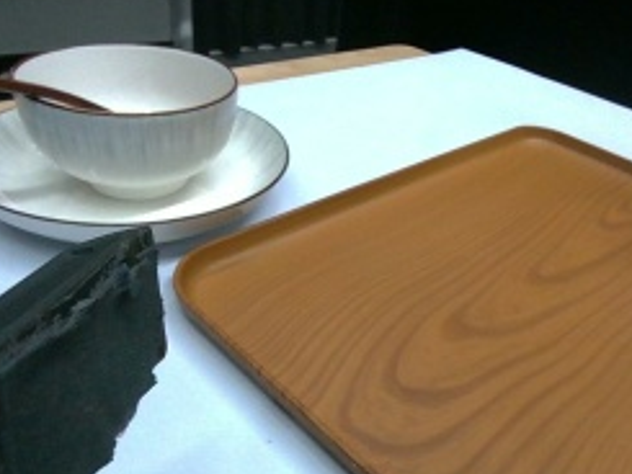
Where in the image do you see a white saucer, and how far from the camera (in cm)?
(225, 173), 37.0 cm

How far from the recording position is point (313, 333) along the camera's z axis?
0.260 meters

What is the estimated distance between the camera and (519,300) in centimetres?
29.3

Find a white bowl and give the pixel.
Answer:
(127, 112)

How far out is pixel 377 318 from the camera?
0.273 m

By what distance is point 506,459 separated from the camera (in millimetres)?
208

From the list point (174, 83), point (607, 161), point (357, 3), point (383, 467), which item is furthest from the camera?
point (357, 3)

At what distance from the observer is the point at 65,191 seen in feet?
1.110

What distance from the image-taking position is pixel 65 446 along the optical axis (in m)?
0.070

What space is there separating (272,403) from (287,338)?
36 mm

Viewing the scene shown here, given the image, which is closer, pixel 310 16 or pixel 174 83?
pixel 174 83

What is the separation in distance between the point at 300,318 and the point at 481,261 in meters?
0.119

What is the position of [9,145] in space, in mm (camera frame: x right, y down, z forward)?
(-182, -55, 357)

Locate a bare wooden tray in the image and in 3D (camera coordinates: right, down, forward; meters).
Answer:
(532, 320), at (0.112, 0.043, 0.278)

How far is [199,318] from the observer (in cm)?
25.4

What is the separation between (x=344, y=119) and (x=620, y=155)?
0.239 metres

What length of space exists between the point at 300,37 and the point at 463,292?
2658mm

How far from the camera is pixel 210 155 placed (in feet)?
1.051

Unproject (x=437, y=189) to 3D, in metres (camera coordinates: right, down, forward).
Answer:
(0.086, -0.034, 0.389)

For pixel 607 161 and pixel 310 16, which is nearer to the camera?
pixel 607 161
